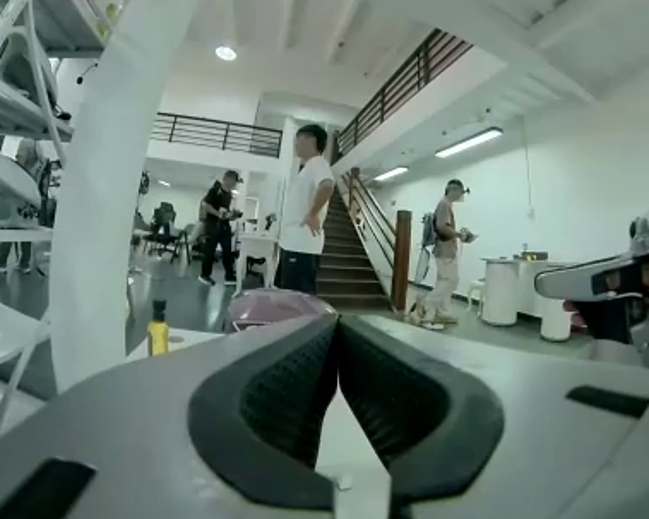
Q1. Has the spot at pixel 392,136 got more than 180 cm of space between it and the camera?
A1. Yes

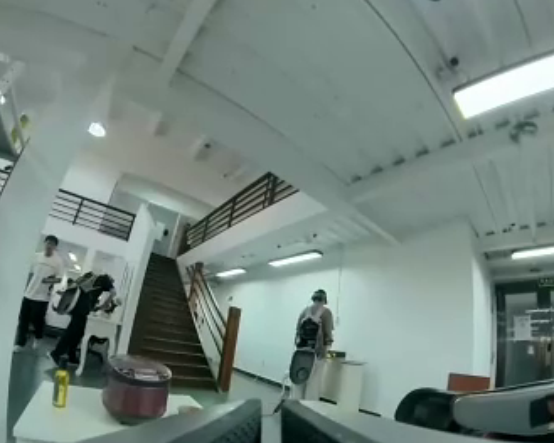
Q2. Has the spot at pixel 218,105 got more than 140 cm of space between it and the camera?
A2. Yes

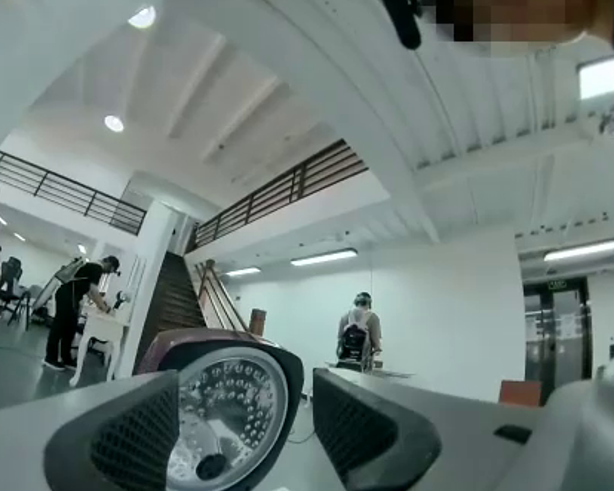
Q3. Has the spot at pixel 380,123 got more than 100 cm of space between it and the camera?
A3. Yes

